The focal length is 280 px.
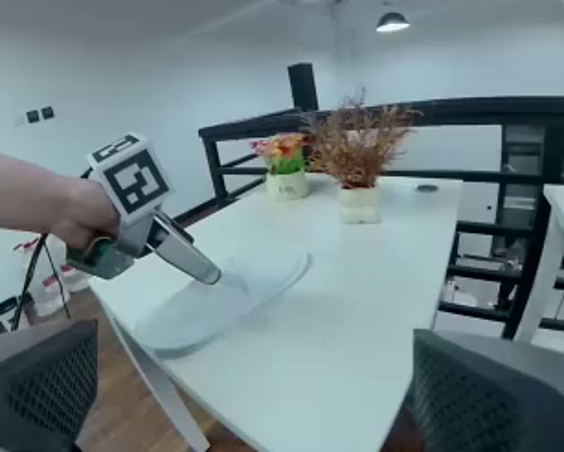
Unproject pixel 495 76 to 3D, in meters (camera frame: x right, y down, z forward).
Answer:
(3.852, -2.530, 3.903)

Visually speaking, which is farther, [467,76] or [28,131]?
[467,76]

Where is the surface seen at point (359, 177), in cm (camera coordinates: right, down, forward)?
(15.9, -9.8, 55.6)

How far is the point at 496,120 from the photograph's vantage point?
25.04 inches

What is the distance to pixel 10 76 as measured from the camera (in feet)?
4.555

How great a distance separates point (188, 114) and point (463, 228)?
2.881 metres

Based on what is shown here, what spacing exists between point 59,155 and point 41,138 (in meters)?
0.211

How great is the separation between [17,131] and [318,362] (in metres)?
2.623

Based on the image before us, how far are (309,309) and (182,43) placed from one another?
3253mm

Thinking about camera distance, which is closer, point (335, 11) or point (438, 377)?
point (438, 377)

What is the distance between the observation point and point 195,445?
82.5 cm

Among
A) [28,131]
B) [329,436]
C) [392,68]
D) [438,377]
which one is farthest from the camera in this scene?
[392,68]

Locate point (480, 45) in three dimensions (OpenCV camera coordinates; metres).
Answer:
(3.606, -3.076, 3.798)

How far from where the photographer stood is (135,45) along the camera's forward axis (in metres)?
2.158

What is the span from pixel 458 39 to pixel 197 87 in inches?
184.02

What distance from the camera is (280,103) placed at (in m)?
4.060

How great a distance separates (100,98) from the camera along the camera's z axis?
2.038 metres

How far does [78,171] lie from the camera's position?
6.636ft

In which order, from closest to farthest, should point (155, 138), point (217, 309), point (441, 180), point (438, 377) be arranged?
point (438, 377) < point (217, 309) < point (441, 180) < point (155, 138)

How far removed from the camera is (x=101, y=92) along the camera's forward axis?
203.7 centimetres

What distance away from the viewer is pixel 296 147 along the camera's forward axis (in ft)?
2.570

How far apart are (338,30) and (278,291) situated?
6354 millimetres

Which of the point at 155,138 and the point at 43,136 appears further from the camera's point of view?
the point at 155,138
